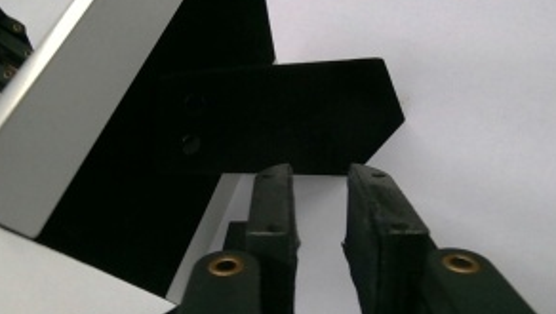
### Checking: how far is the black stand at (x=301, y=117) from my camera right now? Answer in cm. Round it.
It's roughly 19 cm from the lens.

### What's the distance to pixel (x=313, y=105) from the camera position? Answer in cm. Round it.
Maybe 19 cm.

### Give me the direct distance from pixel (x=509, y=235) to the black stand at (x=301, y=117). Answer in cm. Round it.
Approximately 11 cm.

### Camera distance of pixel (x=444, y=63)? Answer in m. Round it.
Close to 0.26 m.

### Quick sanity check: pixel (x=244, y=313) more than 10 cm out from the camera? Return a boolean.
False

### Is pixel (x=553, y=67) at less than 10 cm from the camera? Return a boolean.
False

